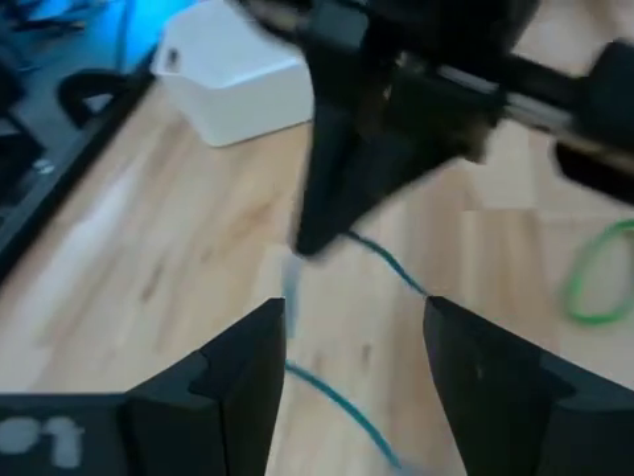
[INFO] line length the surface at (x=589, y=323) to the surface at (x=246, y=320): 20 cm
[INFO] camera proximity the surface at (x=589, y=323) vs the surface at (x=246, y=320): The surface at (x=246, y=320)
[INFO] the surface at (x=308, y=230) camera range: 16 cm
